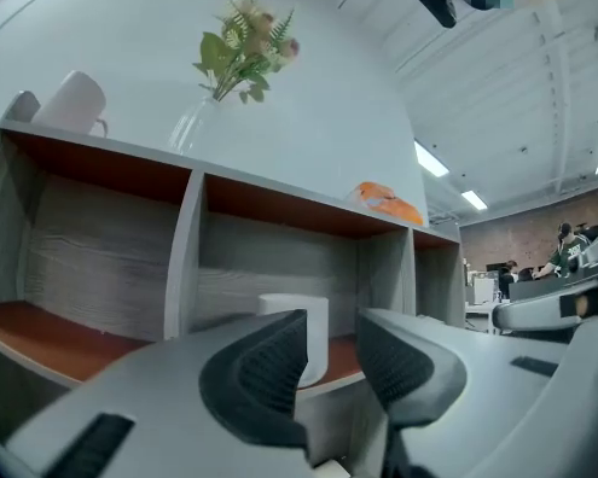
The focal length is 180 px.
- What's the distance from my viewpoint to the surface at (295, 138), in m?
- 0.364 metres.
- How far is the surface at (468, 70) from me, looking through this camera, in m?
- 0.806 metres.
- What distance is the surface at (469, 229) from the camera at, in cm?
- 408.2 centimetres.
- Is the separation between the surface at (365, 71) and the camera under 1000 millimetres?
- Yep.
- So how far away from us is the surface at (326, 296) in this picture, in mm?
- 342 millimetres.
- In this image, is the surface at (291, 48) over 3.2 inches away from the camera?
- Yep.
